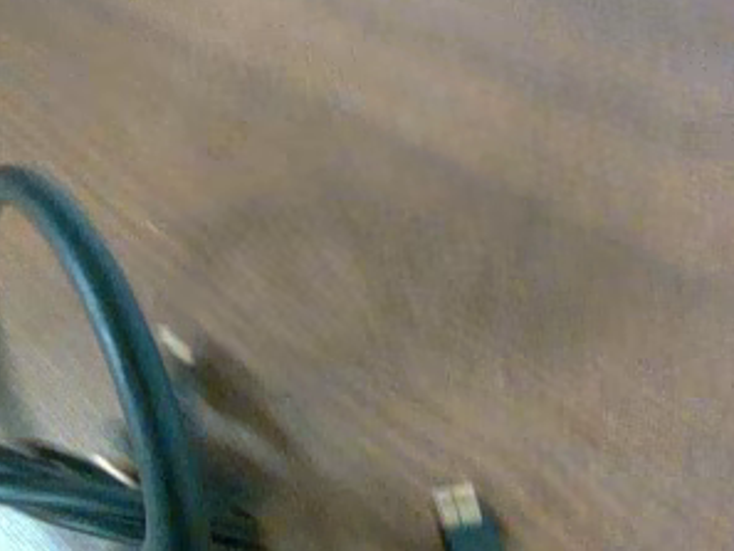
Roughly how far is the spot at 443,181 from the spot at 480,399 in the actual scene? around 0.082 metres
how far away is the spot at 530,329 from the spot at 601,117 around 0.078 metres
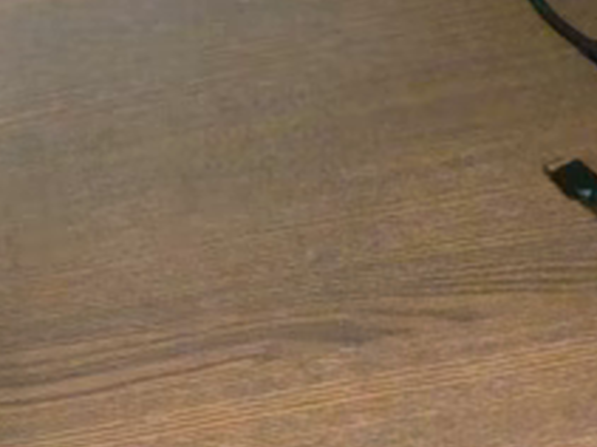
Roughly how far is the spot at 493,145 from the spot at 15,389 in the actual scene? around 0.273 metres
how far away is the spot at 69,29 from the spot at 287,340 around 0.247 metres
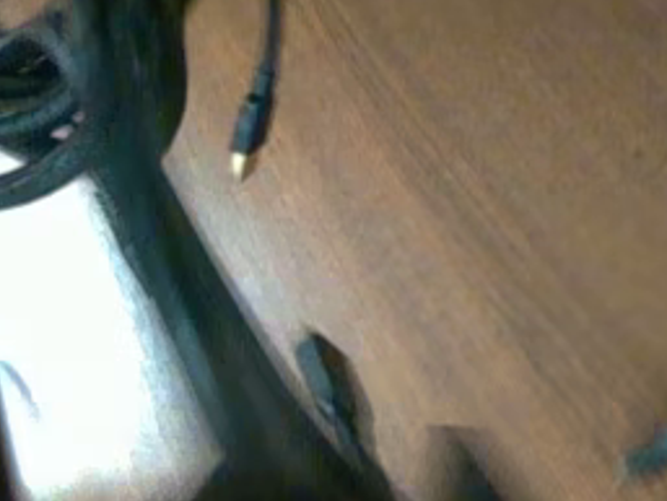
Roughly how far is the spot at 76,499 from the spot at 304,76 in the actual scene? around 0.297 metres
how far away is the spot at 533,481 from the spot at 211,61 around 0.364 metres
